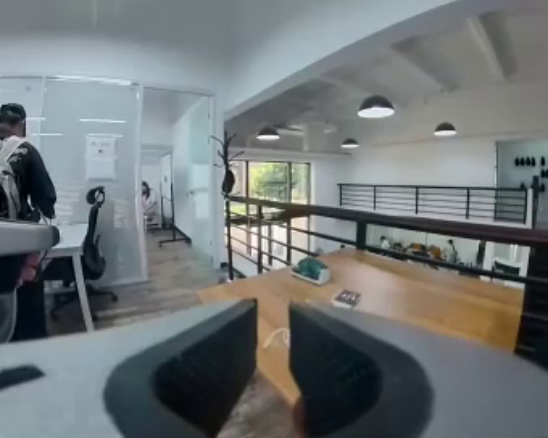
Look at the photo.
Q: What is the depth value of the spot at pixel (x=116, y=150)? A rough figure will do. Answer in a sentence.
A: The camera sees the spot at pixel (x=116, y=150) at a depth of 229 cm.
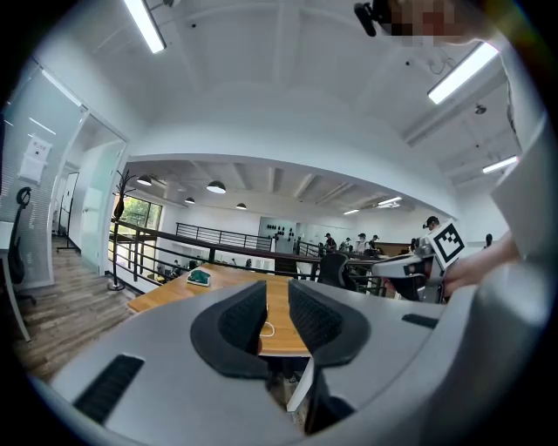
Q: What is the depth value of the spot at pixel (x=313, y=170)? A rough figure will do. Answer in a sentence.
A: The camera sees the spot at pixel (x=313, y=170) at a depth of 171 cm.
